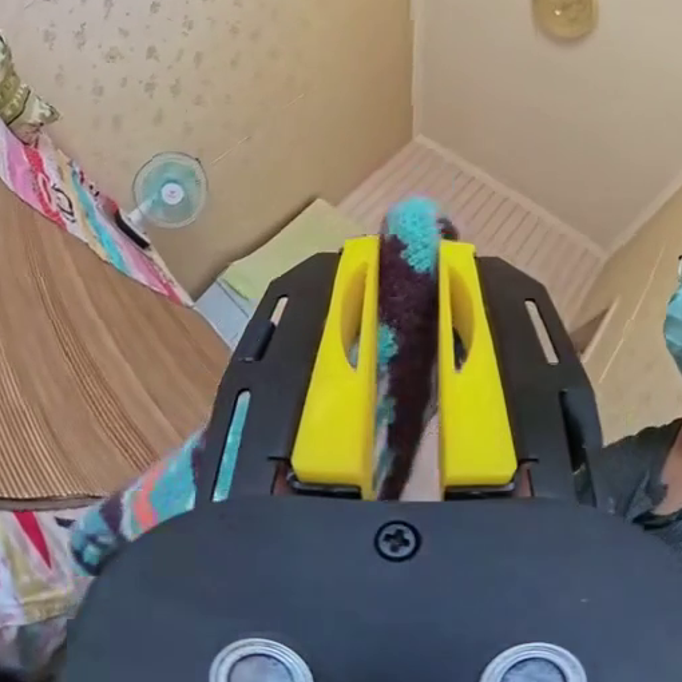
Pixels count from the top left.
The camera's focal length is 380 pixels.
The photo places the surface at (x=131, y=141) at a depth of 6.9 ft.
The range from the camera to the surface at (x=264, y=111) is 8.7 ft.
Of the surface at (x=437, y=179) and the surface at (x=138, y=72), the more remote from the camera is the surface at (x=437, y=179).
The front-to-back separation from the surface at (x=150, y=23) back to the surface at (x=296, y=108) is 4.1 ft.
